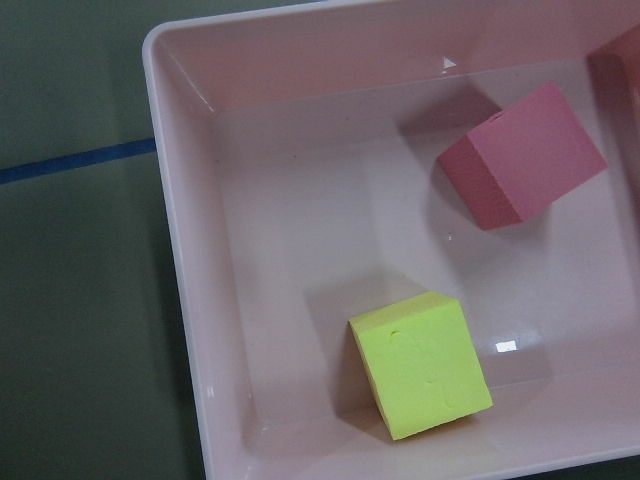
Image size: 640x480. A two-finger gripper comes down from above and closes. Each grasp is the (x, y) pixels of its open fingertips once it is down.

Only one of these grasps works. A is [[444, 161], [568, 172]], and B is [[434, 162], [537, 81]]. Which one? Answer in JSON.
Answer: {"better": "B", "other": "finger_hits_object"}

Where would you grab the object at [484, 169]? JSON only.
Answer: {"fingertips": [[475, 112], [549, 214]]}

